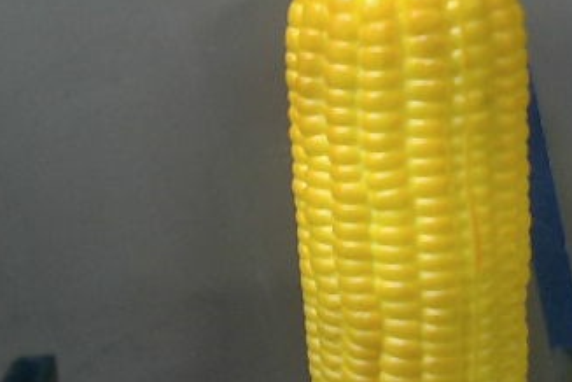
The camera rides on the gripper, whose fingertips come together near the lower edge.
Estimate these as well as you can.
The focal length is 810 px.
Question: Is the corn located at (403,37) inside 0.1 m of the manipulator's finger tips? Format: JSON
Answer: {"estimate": true}

